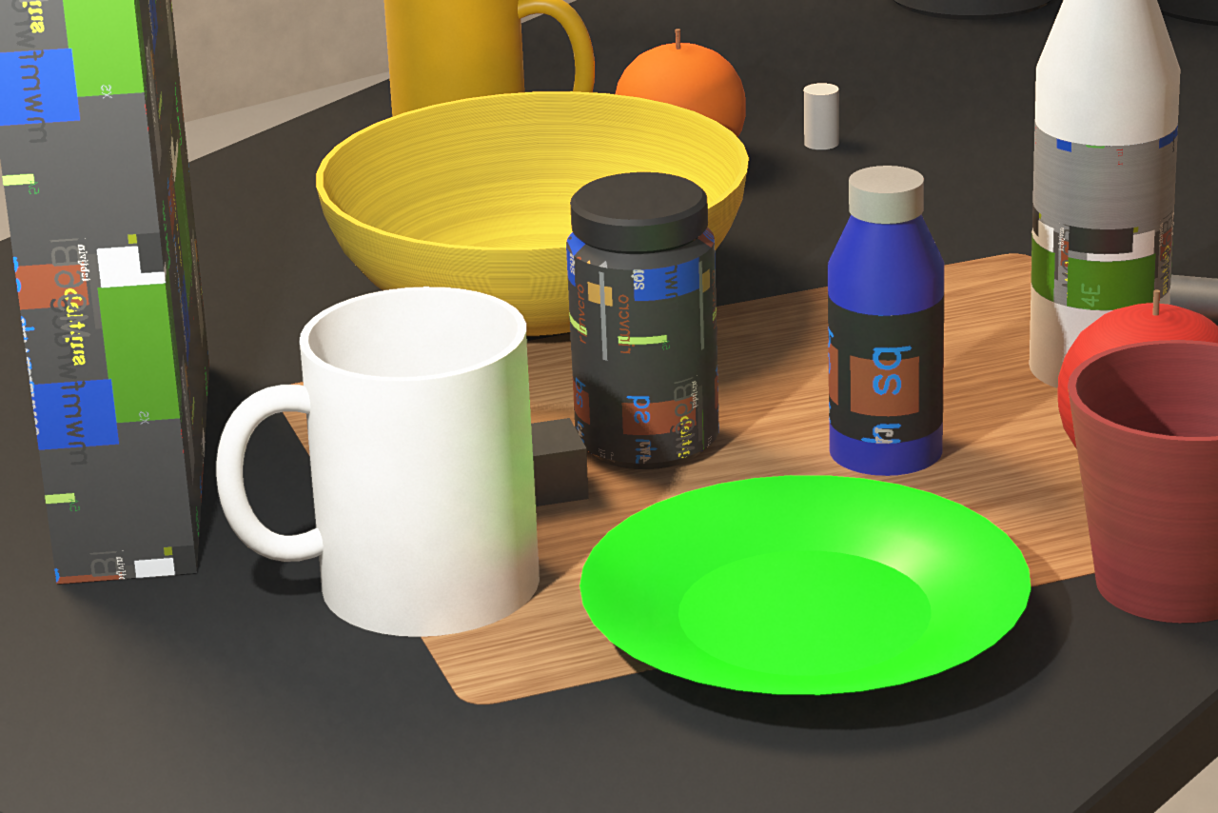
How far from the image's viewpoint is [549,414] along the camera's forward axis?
1327 mm

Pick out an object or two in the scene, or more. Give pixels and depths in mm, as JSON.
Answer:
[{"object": "mug", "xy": [407, 461], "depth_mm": 1126}, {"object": "plate", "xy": [805, 584], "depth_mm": 1175}]

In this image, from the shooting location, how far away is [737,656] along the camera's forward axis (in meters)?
1.128

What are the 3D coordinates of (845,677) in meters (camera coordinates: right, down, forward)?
(0.085, 0.097, 1.099)

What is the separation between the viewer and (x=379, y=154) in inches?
57.90

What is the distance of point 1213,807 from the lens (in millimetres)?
2579

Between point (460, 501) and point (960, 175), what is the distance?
508 millimetres

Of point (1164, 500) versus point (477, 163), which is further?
point (477, 163)

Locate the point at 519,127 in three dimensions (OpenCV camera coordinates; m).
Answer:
(-0.044, -0.137, 1.503)

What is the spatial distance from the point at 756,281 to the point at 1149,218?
0.224 metres

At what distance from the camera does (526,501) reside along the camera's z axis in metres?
1.165

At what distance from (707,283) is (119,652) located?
28.3 centimetres

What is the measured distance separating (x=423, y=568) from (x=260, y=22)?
3.126 m

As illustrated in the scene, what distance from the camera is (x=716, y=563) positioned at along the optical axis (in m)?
1.191

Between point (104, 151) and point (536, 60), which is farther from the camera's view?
point (536, 60)

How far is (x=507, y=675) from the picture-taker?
3.707 ft

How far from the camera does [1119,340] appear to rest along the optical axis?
121.8 centimetres

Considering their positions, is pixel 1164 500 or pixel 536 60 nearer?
pixel 1164 500
